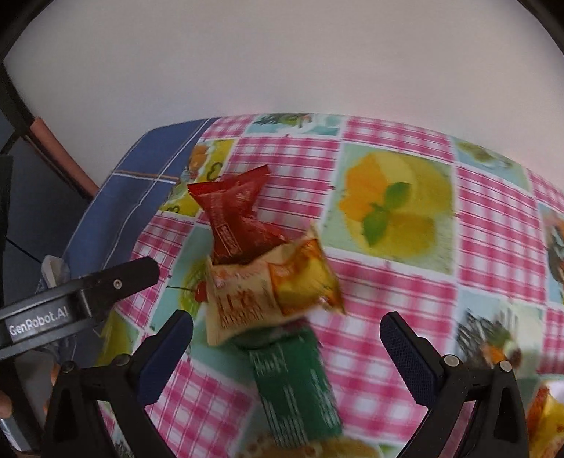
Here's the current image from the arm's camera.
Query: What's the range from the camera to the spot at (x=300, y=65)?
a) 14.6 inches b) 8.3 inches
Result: b)
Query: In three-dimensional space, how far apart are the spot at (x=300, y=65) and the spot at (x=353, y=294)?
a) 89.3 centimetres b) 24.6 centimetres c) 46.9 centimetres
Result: b)
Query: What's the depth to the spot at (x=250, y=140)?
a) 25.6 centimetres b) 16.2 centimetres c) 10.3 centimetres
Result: a)
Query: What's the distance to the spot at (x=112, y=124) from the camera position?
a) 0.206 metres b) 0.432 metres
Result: b)
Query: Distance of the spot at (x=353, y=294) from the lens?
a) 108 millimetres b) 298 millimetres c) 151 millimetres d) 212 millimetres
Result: c)
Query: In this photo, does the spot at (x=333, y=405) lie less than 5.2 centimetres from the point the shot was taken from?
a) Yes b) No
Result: b)
